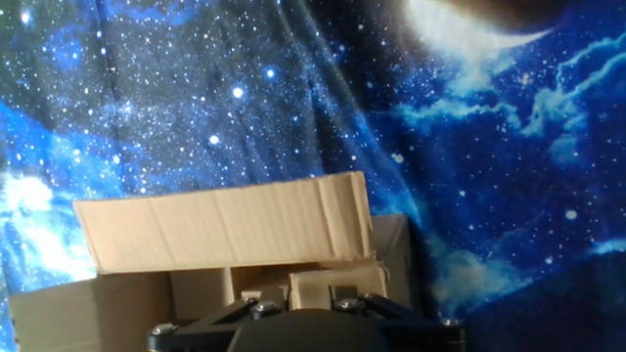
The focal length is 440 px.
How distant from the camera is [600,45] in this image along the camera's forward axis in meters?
0.335

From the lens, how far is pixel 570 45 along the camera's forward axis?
0.341 meters

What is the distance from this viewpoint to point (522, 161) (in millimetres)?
357

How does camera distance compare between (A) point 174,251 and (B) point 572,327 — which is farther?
(B) point 572,327

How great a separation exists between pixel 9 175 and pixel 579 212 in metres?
0.584

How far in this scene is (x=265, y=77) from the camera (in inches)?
16.25

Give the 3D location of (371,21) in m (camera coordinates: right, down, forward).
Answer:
(0.047, -0.130, 0.381)

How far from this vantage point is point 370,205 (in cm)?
39.5

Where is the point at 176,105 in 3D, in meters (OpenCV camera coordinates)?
(-0.139, -0.067, 0.441)

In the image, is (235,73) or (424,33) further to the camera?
(235,73)

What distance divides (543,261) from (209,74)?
339mm

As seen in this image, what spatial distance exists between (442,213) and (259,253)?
18.0 cm

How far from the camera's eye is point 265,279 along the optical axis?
384mm

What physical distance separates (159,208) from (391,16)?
0.245 metres

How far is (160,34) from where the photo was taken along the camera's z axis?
440 mm

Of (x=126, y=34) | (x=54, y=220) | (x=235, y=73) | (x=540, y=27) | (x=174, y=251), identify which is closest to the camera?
(x=174, y=251)

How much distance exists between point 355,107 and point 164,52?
0.663 ft

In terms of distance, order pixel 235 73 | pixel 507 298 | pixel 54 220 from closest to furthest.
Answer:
pixel 507 298, pixel 235 73, pixel 54 220

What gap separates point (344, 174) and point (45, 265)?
17.11 inches

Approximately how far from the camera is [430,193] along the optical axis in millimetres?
379

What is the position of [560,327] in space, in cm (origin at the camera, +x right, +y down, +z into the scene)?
(19.9, 12.6, 36.0)

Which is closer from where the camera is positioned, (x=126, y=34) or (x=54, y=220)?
(x=126, y=34)

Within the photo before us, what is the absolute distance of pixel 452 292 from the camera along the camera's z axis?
15.04 inches
